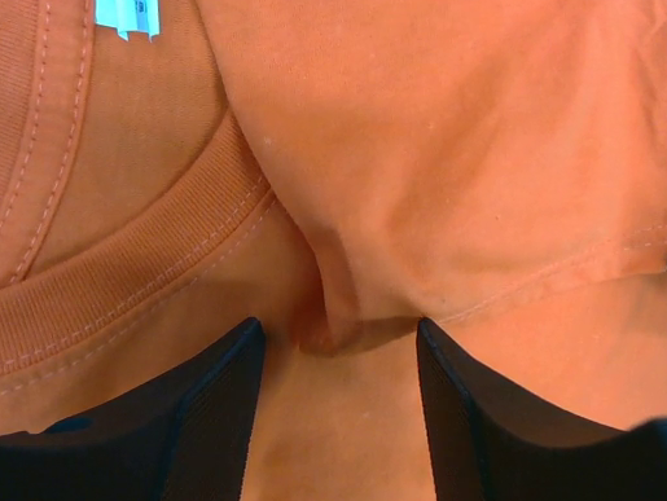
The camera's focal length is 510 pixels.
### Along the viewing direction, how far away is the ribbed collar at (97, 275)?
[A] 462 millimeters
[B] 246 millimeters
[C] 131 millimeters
C

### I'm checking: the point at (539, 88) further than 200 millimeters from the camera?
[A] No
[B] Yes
A

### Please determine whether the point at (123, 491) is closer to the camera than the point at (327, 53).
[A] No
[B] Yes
B

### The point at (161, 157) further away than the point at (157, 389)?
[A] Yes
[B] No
A

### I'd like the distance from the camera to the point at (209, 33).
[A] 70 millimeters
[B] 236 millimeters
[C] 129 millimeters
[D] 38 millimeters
C

